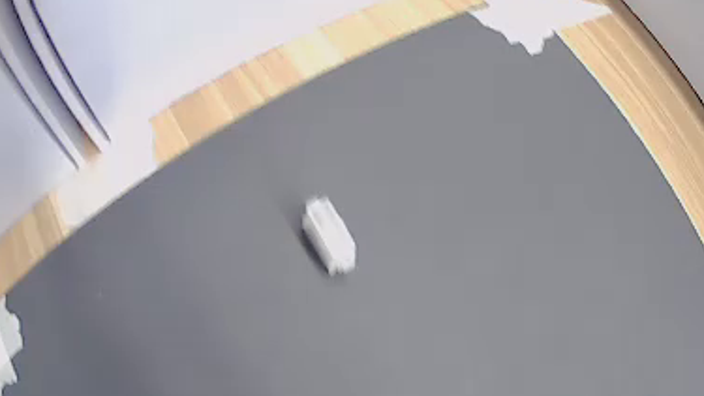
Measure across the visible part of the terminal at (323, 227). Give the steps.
Physical span ≈ 3.3 cm
Endpoints: (308, 199), (348, 272)
Span in pixels = √((348 - 308)² + (272 - 199)²) = 83 px
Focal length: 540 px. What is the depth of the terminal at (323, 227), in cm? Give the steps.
Depth = focal length · physical span / span in pixels = 540 · 3.3 / 83 = 21.5 cm
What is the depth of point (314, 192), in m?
0.237
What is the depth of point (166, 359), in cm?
21.0
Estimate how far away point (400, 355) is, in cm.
22.5
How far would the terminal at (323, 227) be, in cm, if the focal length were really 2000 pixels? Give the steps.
Depth = focal length · physical span / span in pixels = 2000 · 3.3 / 83 = 79.5 cm
